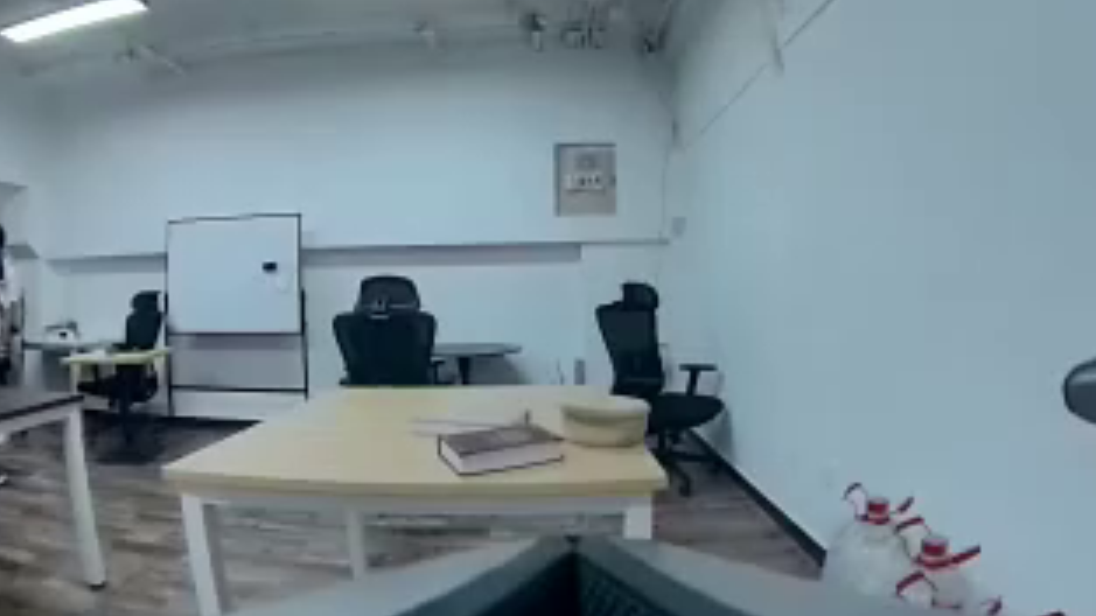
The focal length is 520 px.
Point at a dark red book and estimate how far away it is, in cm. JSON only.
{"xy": [498, 453], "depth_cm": 98.1}
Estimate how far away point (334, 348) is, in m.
3.90
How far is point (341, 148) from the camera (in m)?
3.87
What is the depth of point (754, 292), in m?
2.56
